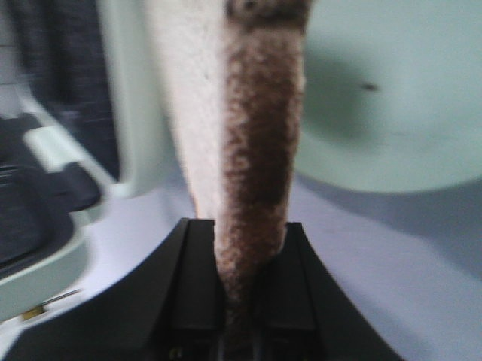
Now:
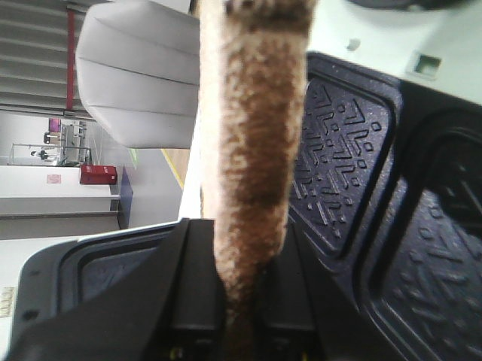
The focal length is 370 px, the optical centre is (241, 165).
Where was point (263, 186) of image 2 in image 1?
moved
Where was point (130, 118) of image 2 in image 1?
[4, 98]
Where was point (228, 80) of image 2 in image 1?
moved
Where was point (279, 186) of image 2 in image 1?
on the gripper
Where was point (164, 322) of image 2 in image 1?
on the gripper
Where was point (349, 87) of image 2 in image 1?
out of view
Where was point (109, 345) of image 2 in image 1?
on the gripper
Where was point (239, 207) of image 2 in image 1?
moved
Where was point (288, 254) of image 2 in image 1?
on the gripper
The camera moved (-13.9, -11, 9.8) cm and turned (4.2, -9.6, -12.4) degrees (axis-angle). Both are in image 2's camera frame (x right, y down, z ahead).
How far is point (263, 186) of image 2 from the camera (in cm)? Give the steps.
Same point in image 1: it moved, so can't triangulate
Estimated depth ≈ 7.8 cm
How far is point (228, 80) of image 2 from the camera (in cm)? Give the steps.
Same point in image 1: it moved, so can't triangulate
Estimated depth ≈ 6.9 cm
